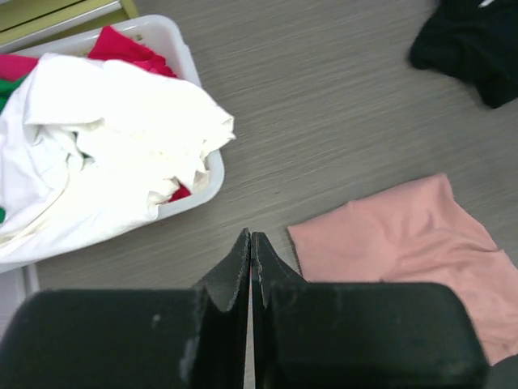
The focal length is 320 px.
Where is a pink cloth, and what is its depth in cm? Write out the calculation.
Pixel: (14, 66)
Edge pixels: (19, 55), (19, 78)
Size in pixels = 78 - 55 = 23 px
Physical size ≈ 2.8 cm
Distance from the camera = focal length · physical size / size in pixels = 320 · 2.8 / 23 = 39.0 cm
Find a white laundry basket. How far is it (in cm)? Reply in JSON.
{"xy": [155, 32], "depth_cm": 41.0}
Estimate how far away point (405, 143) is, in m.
0.465
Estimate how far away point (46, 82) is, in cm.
30.9
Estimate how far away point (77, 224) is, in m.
0.319
